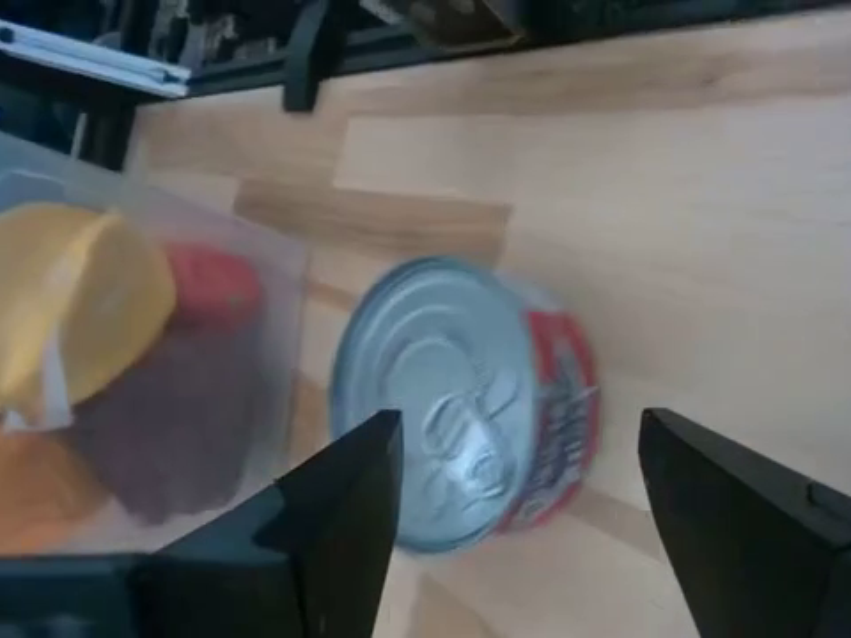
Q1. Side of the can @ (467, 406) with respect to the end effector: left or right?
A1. left

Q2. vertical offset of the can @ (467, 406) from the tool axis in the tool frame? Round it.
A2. 2 centimeters down

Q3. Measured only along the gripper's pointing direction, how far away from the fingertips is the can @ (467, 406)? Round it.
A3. 5 centimeters

